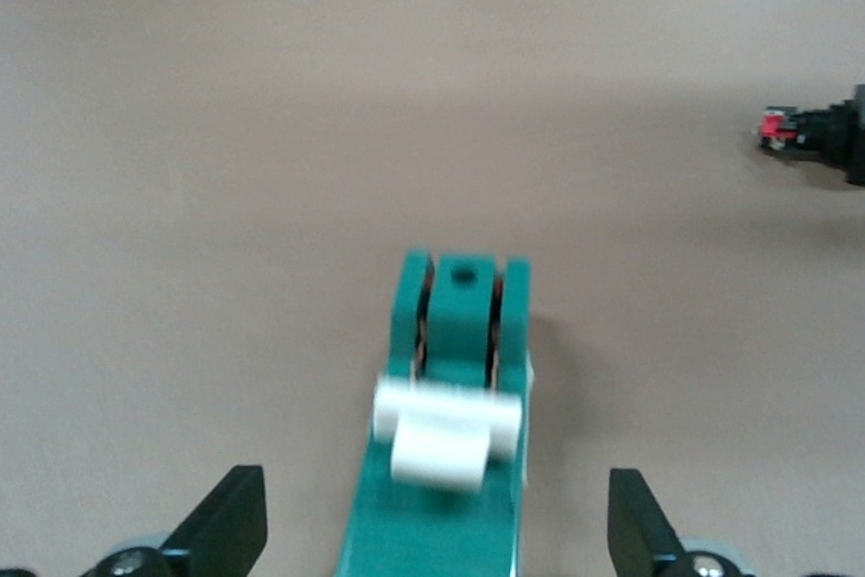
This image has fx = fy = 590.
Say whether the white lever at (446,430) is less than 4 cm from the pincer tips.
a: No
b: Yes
b
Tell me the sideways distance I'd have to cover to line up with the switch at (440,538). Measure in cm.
right: 0.2 cm
